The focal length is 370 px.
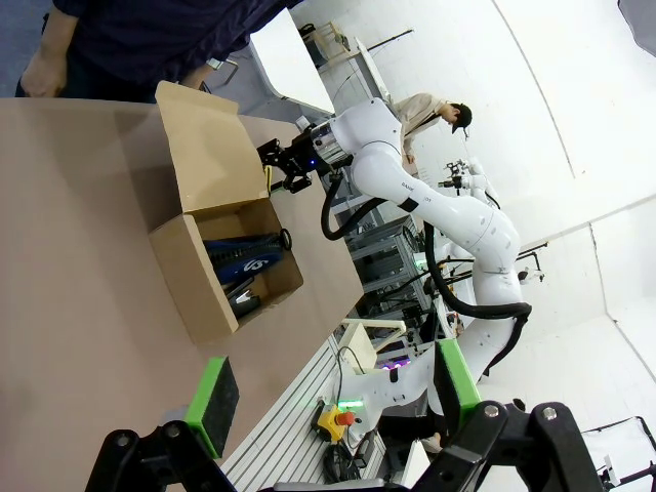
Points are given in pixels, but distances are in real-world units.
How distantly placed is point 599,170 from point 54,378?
4600 millimetres

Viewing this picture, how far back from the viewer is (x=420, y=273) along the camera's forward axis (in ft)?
8.48

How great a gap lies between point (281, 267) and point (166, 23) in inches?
19.38

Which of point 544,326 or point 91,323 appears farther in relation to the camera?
point 544,326

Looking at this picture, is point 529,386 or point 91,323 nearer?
point 91,323

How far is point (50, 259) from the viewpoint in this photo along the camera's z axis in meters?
0.36

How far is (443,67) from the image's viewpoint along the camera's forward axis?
3741 mm

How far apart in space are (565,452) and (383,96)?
3512 millimetres

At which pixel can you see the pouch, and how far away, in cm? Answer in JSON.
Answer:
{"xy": [241, 257], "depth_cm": 55.0}

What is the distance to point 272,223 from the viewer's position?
704 millimetres

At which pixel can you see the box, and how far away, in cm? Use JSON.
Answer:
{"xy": [190, 297], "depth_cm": 51.0}

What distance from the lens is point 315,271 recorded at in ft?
3.13

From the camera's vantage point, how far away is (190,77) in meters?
0.67

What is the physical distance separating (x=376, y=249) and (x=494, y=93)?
2.41 metres

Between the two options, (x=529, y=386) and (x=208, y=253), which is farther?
(x=529, y=386)

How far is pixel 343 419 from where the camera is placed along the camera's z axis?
936mm

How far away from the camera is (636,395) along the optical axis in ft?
7.30

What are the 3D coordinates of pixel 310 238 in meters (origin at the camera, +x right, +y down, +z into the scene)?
(-0.051, -0.035, 0.983)

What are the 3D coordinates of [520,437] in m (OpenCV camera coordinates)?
(0.053, 0.052, 0.085)
